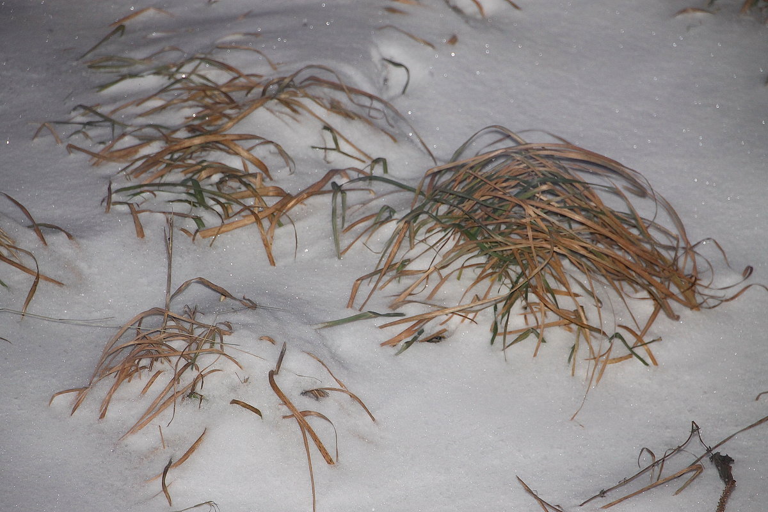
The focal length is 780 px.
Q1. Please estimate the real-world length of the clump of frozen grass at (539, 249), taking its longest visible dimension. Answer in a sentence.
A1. The physical length of the clump of frozen grass at (539, 249) comes to roughly 16.1 inches.

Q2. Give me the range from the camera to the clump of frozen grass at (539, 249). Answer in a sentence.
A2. The z-distance from the camera to the clump of frozen grass at (539, 249) is 31.3 inches.

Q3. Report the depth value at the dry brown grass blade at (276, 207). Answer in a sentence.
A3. The distance from the camera to the dry brown grass blade at (276, 207) is 33.6 inches.

